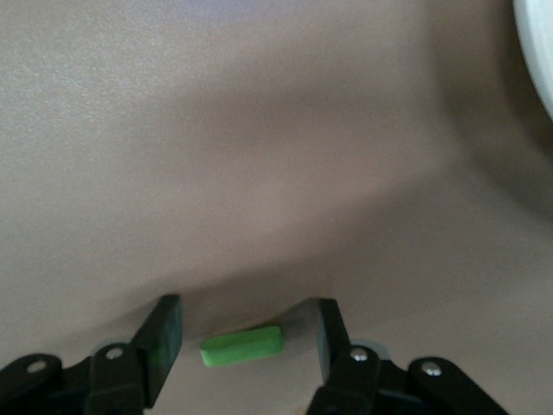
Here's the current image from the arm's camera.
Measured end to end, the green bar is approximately 0.033 m.
